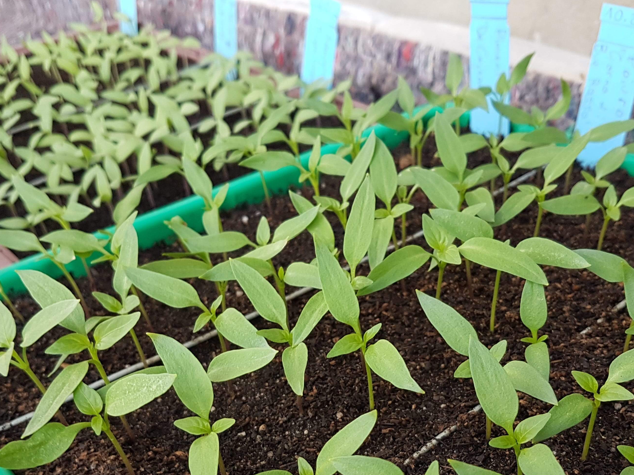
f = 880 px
Q1. From where this photo was taken, how far away is the blue plastic plant label near [612, 75] (inches)? Tell me briefly.
A1. Estimated at 14.2 inches.

